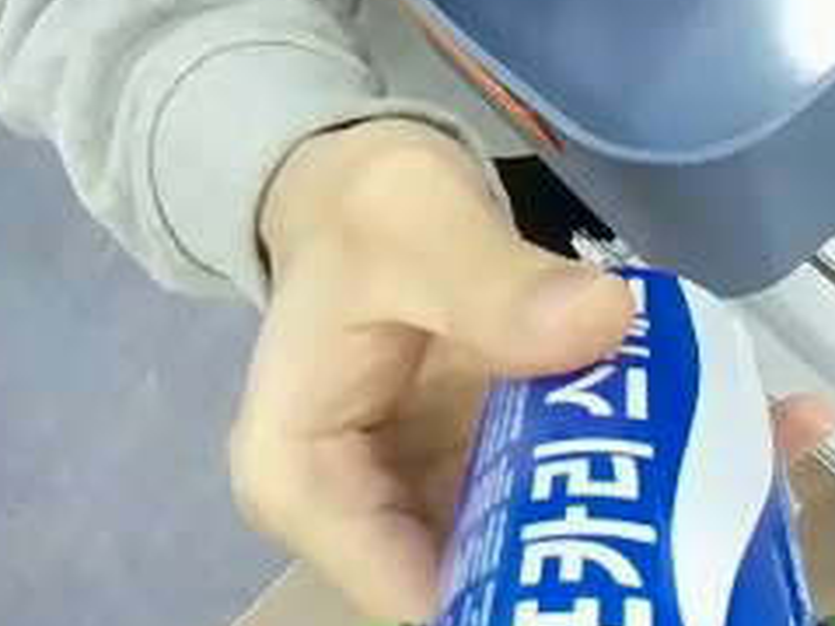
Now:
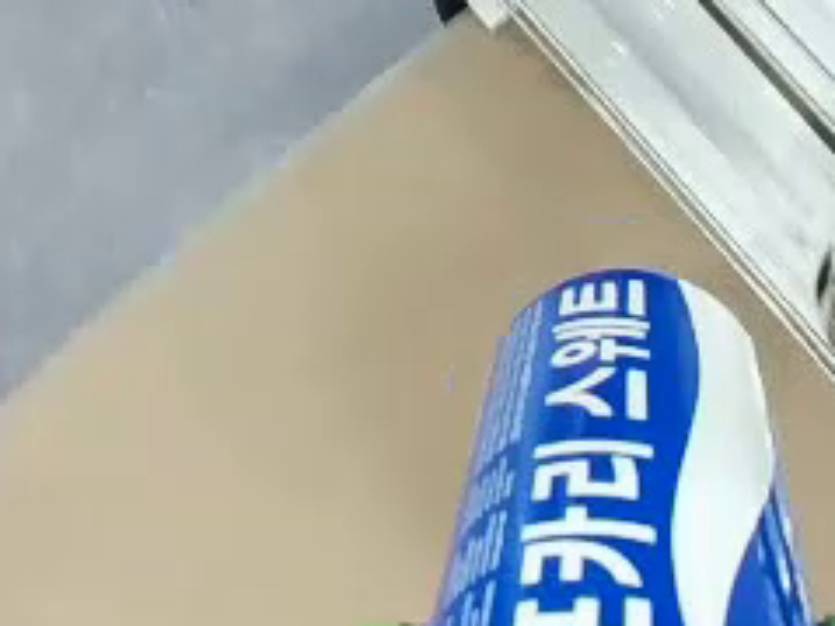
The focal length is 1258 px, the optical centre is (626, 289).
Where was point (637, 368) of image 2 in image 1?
moved
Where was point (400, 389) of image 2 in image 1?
out of view
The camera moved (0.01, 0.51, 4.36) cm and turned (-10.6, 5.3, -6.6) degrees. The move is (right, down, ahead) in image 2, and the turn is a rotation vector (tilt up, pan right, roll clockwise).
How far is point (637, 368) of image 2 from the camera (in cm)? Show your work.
In image 1: it moved, so can't triangulate
Depth by eye ≈ 16.9 cm
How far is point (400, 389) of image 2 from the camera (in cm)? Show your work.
In image 1: out of view, so can't triangulate
Depth by eye ≈ 58.5 cm
